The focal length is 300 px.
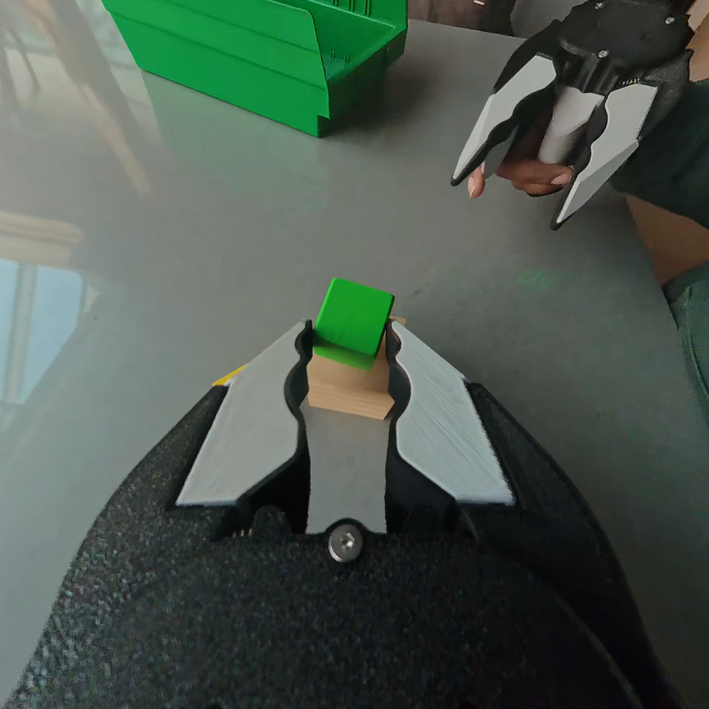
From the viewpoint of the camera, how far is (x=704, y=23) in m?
1.64

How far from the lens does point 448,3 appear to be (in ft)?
10.92

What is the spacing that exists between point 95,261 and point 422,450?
11.79 inches

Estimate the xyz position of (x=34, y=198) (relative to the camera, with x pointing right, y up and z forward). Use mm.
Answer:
(-286, 139, 266)

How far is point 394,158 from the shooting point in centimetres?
33.6

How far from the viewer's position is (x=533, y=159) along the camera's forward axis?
26.2cm

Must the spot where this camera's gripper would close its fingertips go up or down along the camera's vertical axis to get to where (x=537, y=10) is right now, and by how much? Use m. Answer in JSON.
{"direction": "up", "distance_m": 3.479}

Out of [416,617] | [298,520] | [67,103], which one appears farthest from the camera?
[67,103]

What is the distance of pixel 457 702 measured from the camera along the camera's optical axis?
1.46 inches

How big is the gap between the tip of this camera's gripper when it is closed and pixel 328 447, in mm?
85

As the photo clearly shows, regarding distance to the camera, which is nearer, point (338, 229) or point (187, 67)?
point (338, 229)

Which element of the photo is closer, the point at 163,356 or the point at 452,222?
the point at 163,356

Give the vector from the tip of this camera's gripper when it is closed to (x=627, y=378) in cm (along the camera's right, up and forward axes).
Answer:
(21.1, -3.3, 7.8)

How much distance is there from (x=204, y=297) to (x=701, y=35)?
317.9 centimetres

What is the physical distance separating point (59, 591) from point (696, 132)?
1.729ft

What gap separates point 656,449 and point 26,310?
1.509 feet

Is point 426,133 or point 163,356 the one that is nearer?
point 163,356

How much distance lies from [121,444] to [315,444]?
11.8cm

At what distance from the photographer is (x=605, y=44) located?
19.1cm

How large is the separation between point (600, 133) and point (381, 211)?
168 millimetres

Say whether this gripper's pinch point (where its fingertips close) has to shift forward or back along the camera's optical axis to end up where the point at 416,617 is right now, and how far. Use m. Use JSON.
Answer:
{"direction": "back", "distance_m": 0.109}

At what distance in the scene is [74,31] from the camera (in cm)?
40.7

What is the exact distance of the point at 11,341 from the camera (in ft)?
0.68

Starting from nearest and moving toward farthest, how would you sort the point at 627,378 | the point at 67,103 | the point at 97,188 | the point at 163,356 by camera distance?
the point at 163,356
the point at 627,378
the point at 97,188
the point at 67,103

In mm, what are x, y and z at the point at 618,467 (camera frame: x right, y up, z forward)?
(177, -76, 199)

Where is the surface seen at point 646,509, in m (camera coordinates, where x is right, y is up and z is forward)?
(0.185, -0.099, 0.189)

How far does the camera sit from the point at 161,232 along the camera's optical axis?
0.856ft
